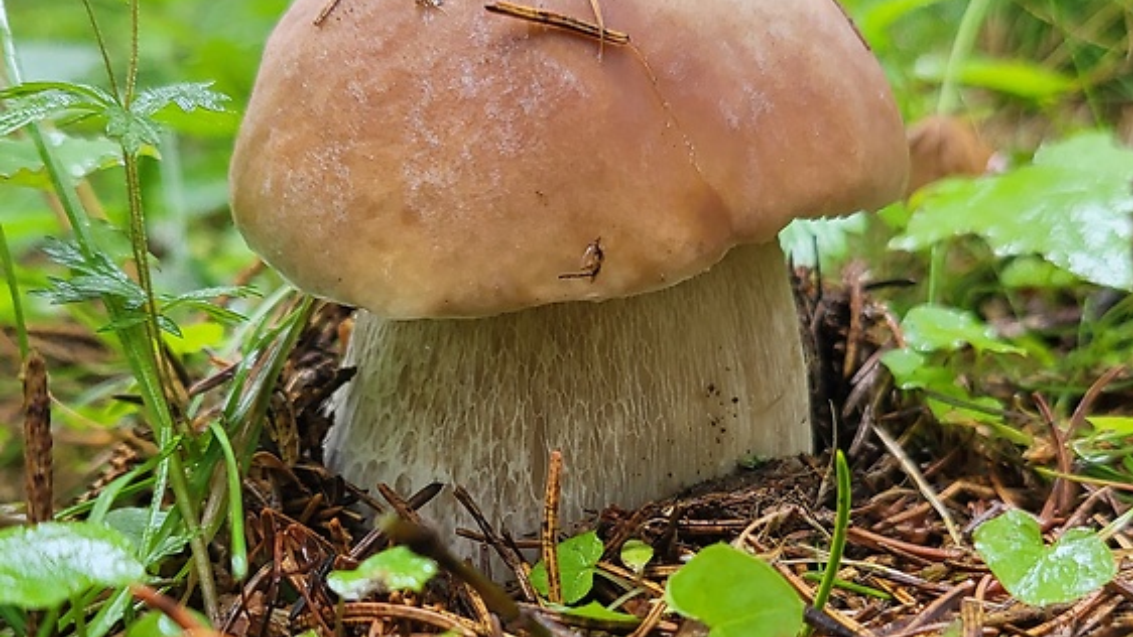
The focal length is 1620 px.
(1) How long is the white mushroom stem @ column 581, row 396 physically? Answer in a sentence.
Solution: Measured along its longest side, the white mushroom stem @ column 581, row 396 is about 78 mm.
(2) Please estimate how far the serrated leaf @ column 1049, row 208 lies from the mushroom @ column 557, row 188. Answer in a sentence.
Solution: The distance separating the serrated leaf @ column 1049, row 208 and the mushroom @ column 557, row 188 is roughly 95 mm.
